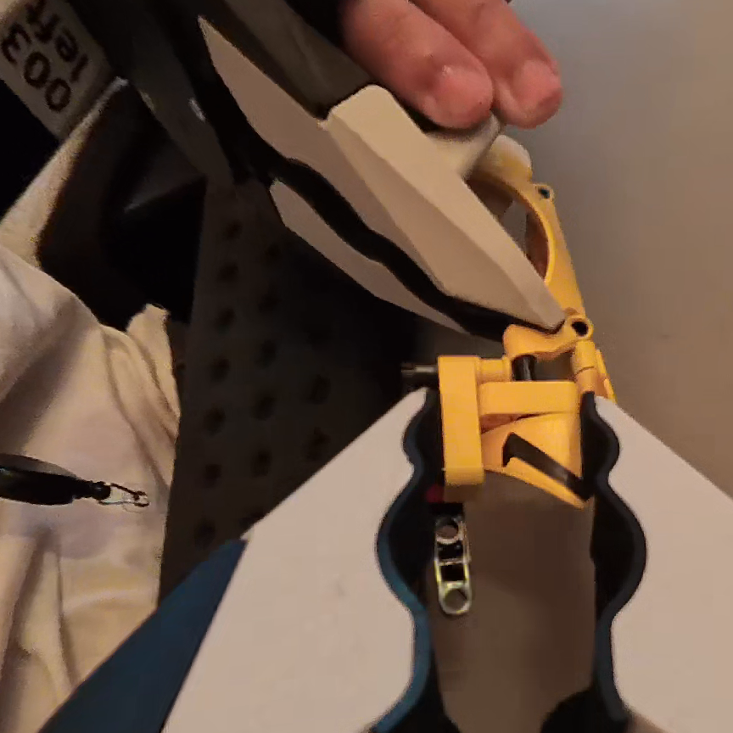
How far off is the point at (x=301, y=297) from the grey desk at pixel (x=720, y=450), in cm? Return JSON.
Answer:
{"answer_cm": 15.8}
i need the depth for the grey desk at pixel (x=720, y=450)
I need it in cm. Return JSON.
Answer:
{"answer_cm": 16.8}
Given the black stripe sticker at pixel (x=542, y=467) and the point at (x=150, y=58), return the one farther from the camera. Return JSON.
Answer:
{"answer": "point at (x=150, y=58)"}
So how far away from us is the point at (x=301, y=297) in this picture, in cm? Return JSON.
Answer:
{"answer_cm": 26.6}
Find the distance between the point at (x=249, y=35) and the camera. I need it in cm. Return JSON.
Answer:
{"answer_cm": 16.1}
